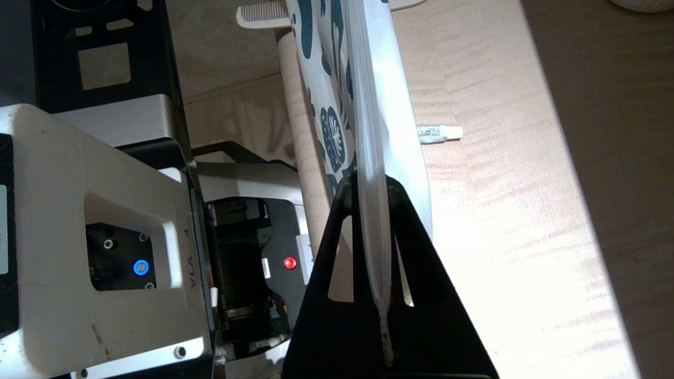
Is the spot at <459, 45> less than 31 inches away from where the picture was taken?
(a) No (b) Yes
b
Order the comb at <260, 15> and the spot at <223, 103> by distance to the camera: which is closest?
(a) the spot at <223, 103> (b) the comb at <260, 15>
b
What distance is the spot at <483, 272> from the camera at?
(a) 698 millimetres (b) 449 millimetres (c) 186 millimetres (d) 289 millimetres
d
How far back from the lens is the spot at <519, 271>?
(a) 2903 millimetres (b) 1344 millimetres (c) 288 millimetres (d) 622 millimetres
c
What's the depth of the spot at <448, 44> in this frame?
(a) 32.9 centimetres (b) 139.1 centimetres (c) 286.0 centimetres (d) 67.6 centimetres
a
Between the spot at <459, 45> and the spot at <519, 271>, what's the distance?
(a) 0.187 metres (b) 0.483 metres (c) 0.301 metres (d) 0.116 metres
a
